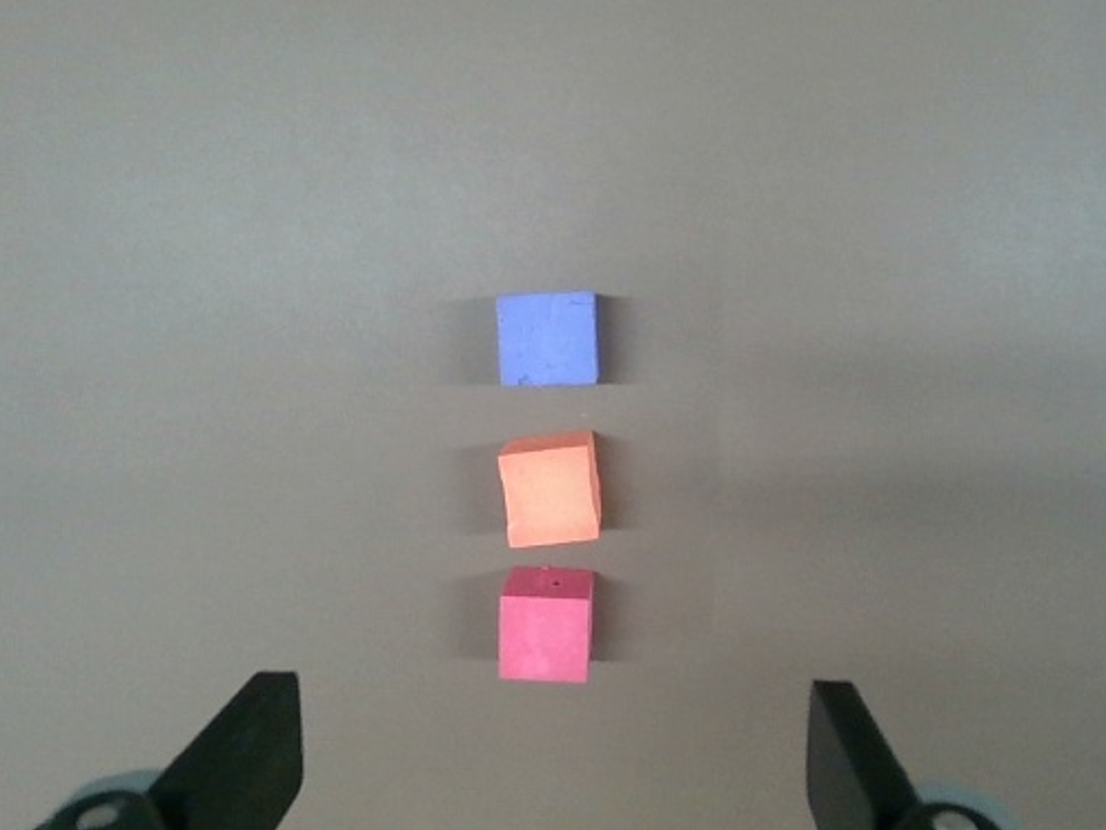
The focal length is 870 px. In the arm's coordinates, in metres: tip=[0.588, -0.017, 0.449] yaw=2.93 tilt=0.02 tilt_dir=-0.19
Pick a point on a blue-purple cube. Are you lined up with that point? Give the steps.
Blue-purple cube: pixel (546, 328)
Going straight down, the gripper lands at: (610, 434)
Error right in the picture ~ -0.038 m
Error up in the picture ~ 0.076 m
Picture right, in the arm's axes = (cos(yaw), sin(yaw)) = (cos(2.93), sin(2.93)) = (-0.978, 0.210)
Picture up, in the arm's axes = (-sin(yaw), cos(yaw)) = (-0.210, -0.978)
Move = error right * picture right + error up * picture up = -0.038 * (-0.978, 0.210) + 0.076 * (-0.210, -0.978) = (0.021, -0.082) m
New position = tip + move = (0.588, -0.017) + (0.021, -0.082) = (0.609, -0.099) m
Length of the move = sqrt(0.021**2 + (-0.082)**2) = 0.085 m
Lined up (within 0.02 m)? 0.085 >= 0.02, so no
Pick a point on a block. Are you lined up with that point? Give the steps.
Block: pixel (546, 604)
Going straight down, the gripper lands at: (610, 434)
Error right in the picture ~ -0.044 m
Error up in the picture ~ -0.107 m
Picture right, in the arm's axes = (cos(yaw), sin(yaw)) = (cos(2.93), sin(2.93)) = (-0.978, 0.210)
Picture up, in the arm's axes = (-sin(yaw), cos(yaw)) = (-0.210, -0.978)
Move = error right * picture right + error up * picture up = -0.044 * (-0.978, 0.210) + (-0.107) * (-0.210, -0.978) = (0.066, 0.095) m
New position = tip + move = (0.588, -0.017) + (0.066, 0.095) = (0.654, 0.078) m
Length of the move = sqrt(0.066**2 + 0.095**2) = 0.116 m
Lined up (within 0.02 m)? 0.116 >= 0.02, so no
